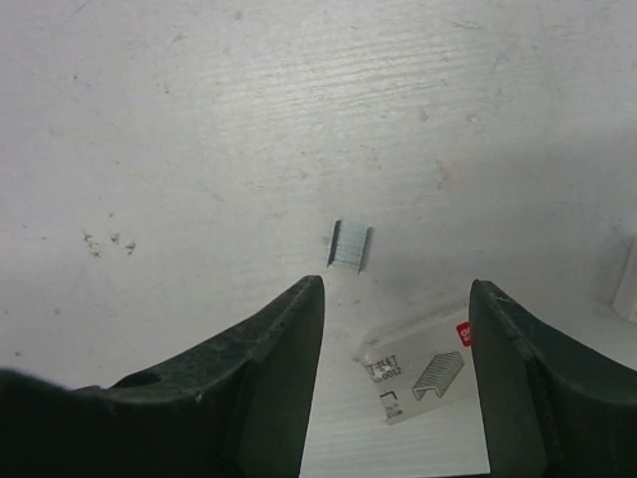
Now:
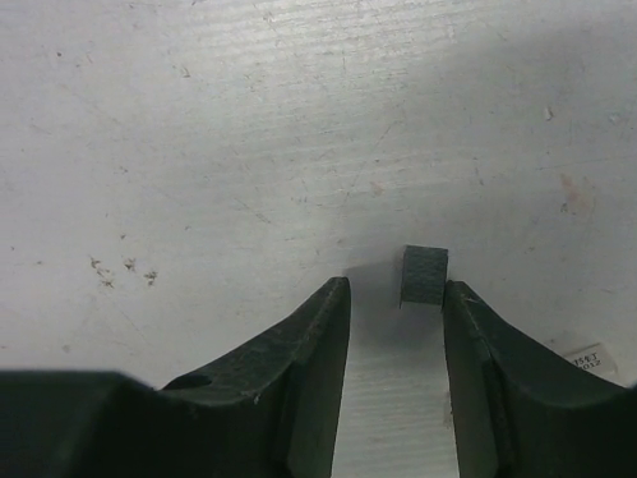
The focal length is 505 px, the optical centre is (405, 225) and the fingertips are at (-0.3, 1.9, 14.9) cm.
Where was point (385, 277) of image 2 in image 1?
[312, 243]
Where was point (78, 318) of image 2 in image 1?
[70, 285]
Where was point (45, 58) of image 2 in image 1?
[65, 80]
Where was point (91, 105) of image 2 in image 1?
[95, 114]
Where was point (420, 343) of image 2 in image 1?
[342, 298]
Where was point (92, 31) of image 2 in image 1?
[101, 61]
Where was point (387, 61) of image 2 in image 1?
[309, 81]
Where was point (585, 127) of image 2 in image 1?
[451, 125]
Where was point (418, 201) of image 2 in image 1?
[334, 182]
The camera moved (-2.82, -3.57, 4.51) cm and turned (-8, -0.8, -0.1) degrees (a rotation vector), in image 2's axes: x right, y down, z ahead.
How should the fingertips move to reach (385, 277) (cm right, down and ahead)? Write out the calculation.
Same point in image 1: (312, 243)
Lens distortion: small
With the camera's turn undone = (312, 243) rotated by (8, 0.8, 0.1) degrees = (319, 172)
Disparity in y = 172 - 277 = -105 px
Pixels from centre = 172 - 225 = -53 px
Depth = (focal length × move down - pixels from centre × move ahead) / disparity = (505 × (-3.57) - (-53) × 4.51) / (-105) = (-1802.85 - (-239.03)) / (-105) = -1563.82 / (-105) = 14.9 cm
Right of the camera = (x - centre x) × depth / focal length = (385 - 405) × 14.9 / 505 = -0.6 cm
Down from the camera = (y - centre y) × depth / focal length = (277 - 225) × 14.9 / 505 = 1.5 cm
Offset = (right, down, depth) - fingertips = (-0.6, 1.5, 14.9) - (-0.3, 1.9, 14.9) = (-0.3, -0.4, 0.0) cm
If I closed now, would that point be between the fingertips? yes
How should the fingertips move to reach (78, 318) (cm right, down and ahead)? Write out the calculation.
Same point in image 1: (70, 285)
Lens distortion: small
With the camera's turn undone = (70, 285) rotated by (8, 0.8, 0.1) degrees = (82, 213)
Disparity in y = 213 - 318 = -105 px
Pixels from centre = 213 - 225 = -12 px
Depth = (focal length × move down - pixels from centre × move ahead) / disparity = (505 × (-3.57) - (-12) × 4.51) / (-105) = (-1802.85 - (-54.12)) / (-105) = -1748.73 / (-105) = 16.7 cm
Right of the camera ≈ -11.0 cm
Down from the camera ≈ 3.1 cm
Offset = (right, down, depth) - fingertips = (-11.0, 3.1, 16.7) - (-0.3, 1.9, 14.9) = (-10.7, 1.2, 1.8) cm
If I closed now, would that point be between the fingertips? no
